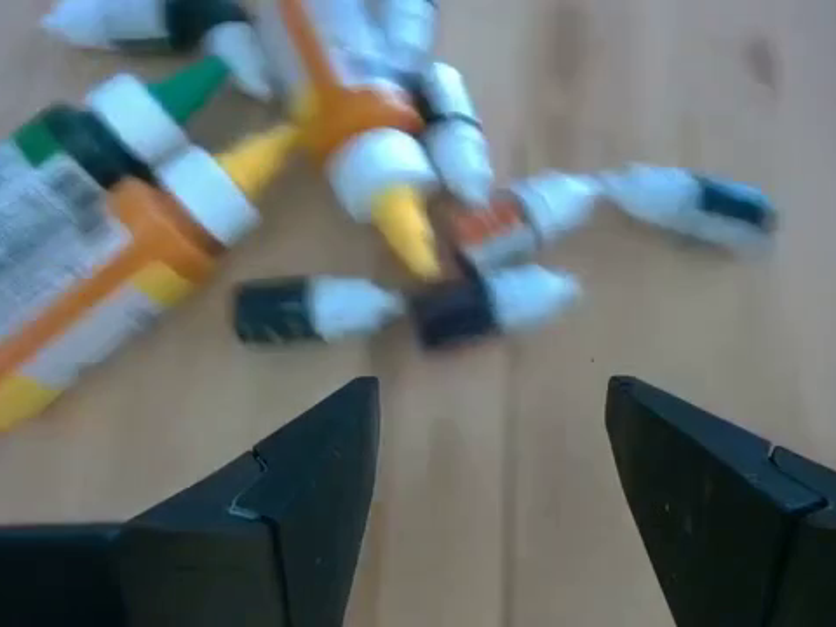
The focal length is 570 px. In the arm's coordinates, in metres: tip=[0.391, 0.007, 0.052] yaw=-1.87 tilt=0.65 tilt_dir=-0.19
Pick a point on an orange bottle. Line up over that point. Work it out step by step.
Orange bottle: at (74, 323)
Spot straight below the gripper: (506, 433)
Gap right in the image ~ -0.116 m
Gap up in the image ~ 0.027 m
Image right, in the arm's axes = (cos(yaw), sin(yaw)) = (cos(-1.87), sin(-1.87)) = (-0.295, -0.956)
Image up, in the arm's axes = (-sin(yaw), cos(yaw)) = (0.956, -0.295)
Move = gap right * image right + gap up * image up = -0.116 * (-0.295, -0.956) + 0.027 * (0.956, -0.295) = (0.060, 0.103) m
Target = tip + move = (0.391, 0.007) + (0.060, 0.103) = (0.451, 0.110) m
Length of the move = sqrt(0.060**2 + 0.103**2) = 0.119 m
Lined up already (within 0.02 m)? 0.119 >= 0.02, so no
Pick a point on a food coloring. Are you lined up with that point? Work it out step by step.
Food coloring: at (472, 229)
Spot straight below the gripper: (506, 433)
Gap right in the image ~ -0.009 m
Gap up in the image ~ 0.056 m
Image right, in the arm's axes = (cos(yaw), sin(yaw)) = (cos(-1.87), sin(-1.87)) = (-0.295, -0.956)
Image up, in the arm's axes = (-sin(yaw), cos(yaw)) = (0.956, -0.295)
Move = gap right * image right + gap up * image up = -0.009 * (-0.295, -0.956) + 0.056 * (0.956, -0.295) = (0.056, -0.008) m
Target = tip + move = (0.391, 0.007) + (0.056, -0.008) = (0.447, -0.001) m
Length of the move = sqrt(0.056**2 + (-0.008)**2) = 0.057 m
Lined up (within 0.02 m)? 0.057 >= 0.02, so no
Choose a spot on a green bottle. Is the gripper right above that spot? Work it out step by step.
Green bottle: at (46, 159)
Spot straight below the gripper: (506, 433)
Gap right in the image ~ -0.126 m
Gap up in the image ~ 0.071 m
Image right, in the arm's axes = (cos(yaw), sin(yaw)) = (cos(-1.87), sin(-1.87)) = (-0.295, -0.956)
Image up, in the arm's axes = (-sin(yaw), cos(yaw)) = (0.956, -0.295)
Move = gap right * image right + gap up * image up = -0.126 * (-0.295, -0.956) + 0.071 * (0.956, -0.295) = (0.105, 0.100) m
Target = tip + move = (0.391, 0.007) + (0.105, 0.100) = (0.496, 0.107) m
Length of the move = sqrt(0.105**2 + 0.100**2) = 0.145 m
Lined up (within 0.02 m)? 0.145 >= 0.02, so no
